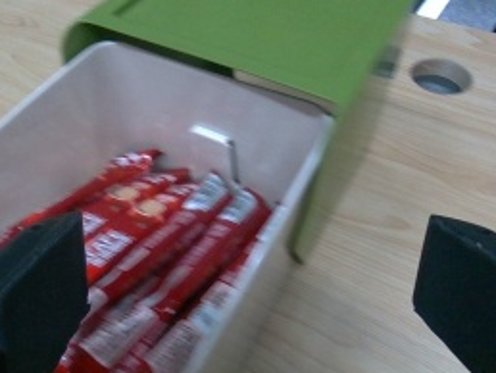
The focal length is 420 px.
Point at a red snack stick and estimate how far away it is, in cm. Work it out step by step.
Location: (162, 247)
Edge pixels: (150, 236), (172, 259)
Size in the image = √((172 − 150)² + (259 − 236)²) = 32 px
Actual size ≈ 1.5 cm
Distance from the camera = focal length × actual size / size in the image = 420 × 1.5 / 32 = 19.7 cm
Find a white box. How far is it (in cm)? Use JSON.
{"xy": [125, 100], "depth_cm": 23.8}
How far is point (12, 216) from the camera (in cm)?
21.1
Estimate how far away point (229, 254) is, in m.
0.200
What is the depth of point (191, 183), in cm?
26.2
